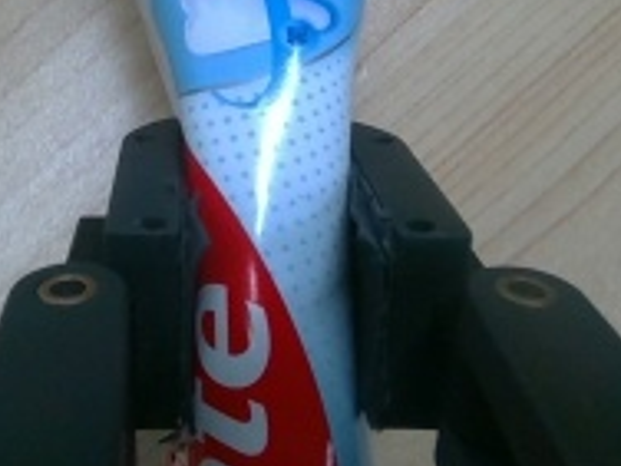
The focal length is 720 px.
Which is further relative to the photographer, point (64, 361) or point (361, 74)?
point (361, 74)

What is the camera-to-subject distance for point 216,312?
85mm

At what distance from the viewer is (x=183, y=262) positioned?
0.08 meters

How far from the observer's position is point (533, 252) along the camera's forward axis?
5.38 inches

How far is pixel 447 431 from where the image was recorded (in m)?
0.08

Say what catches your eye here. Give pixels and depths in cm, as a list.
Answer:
- tube (259,127): 8.6 cm

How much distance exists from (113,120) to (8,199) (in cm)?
2.3

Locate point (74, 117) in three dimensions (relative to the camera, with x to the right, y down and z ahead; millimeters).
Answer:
(-42, -20, 121)

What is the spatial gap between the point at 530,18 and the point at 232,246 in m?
0.09

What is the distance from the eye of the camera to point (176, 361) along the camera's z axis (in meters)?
0.08

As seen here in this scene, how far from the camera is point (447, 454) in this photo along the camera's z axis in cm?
8.5

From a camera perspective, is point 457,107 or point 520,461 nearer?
point 520,461

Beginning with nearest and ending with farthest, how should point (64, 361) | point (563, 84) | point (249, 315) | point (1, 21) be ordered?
point (64, 361)
point (249, 315)
point (1, 21)
point (563, 84)

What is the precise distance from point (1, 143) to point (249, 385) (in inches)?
2.60

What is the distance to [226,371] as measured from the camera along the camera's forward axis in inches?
3.31

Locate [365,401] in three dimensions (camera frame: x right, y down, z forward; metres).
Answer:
(0.006, 0.020, 0.089)

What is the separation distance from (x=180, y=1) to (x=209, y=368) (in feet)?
0.15

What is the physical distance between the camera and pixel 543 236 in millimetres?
138
